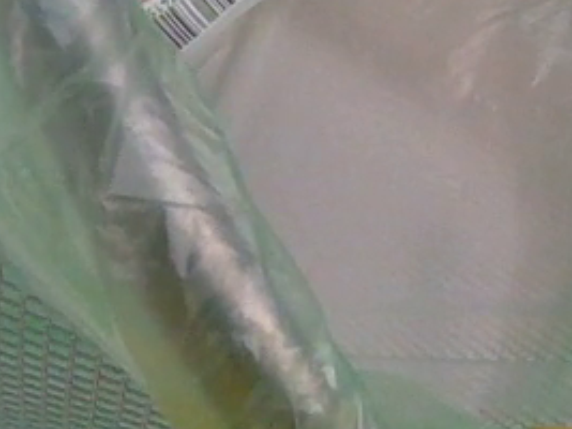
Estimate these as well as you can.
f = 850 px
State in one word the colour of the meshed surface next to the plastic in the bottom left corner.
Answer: Green
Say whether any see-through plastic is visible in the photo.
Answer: Yes, there is.
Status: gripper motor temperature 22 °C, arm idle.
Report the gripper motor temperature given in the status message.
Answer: 22 °C
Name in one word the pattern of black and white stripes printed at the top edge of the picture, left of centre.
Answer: Barcode
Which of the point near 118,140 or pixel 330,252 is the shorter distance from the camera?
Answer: the point near 118,140
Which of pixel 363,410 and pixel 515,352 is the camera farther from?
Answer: pixel 515,352
